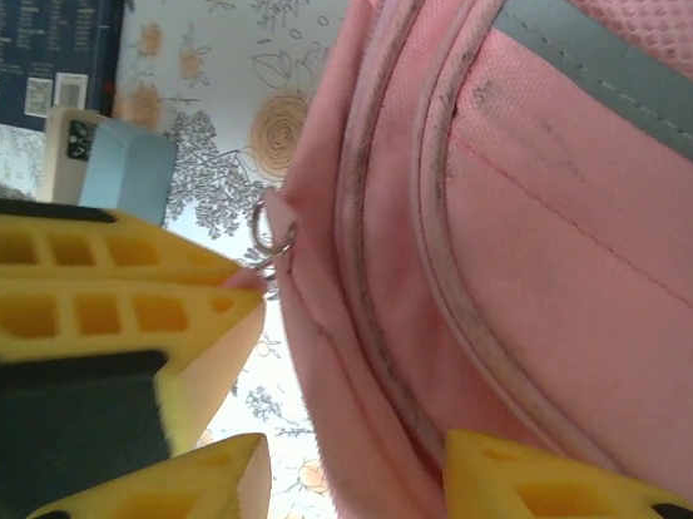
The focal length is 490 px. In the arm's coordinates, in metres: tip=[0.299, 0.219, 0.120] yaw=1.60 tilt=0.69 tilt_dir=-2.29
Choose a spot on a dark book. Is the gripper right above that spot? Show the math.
Dark book: pixel (53, 16)
Going straight down, the gripper lands at: (500, 364)
Gap right in the picture: about -0.273 m
Gap up in the picture: about 0.204 m
Picture right, in the arm's axes = (cos(yaw), sin(yaw)) = (cos(1.60), sin(1.60)) = (-0.029, 1.000)
Picture up, in the arm's axes = (-sin(yaw), cos(yaw)) = (-1.000, -0.029)
Move = gap right * picture right + gap up * picture up = -0.273 * (-0.029, 1.000) + 0.204 * (-1.000, -0.029) = (-0.196, -0.279) m
New position = tip + move = (0.299, 0.219) + (-0.196, -0.279) = (0.103, -0.060) m
Length of the move = sqrt((-0.196)^2 + (-0.279)^2) = 0.341 m
Lined up (within 0.02 m)? 0.341 >= 0.02, so no
